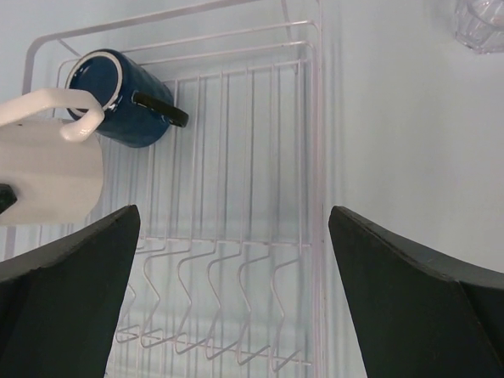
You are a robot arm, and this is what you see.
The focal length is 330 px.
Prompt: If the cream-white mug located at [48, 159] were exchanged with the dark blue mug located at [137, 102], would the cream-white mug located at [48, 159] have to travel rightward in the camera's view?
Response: Yes

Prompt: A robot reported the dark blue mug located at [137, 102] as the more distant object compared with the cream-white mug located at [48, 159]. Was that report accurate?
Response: Yes

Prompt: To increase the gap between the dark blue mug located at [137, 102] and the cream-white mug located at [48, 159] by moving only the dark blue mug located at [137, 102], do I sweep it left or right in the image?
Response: Right

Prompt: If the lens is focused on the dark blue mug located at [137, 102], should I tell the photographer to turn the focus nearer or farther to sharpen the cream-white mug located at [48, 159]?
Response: Nearer

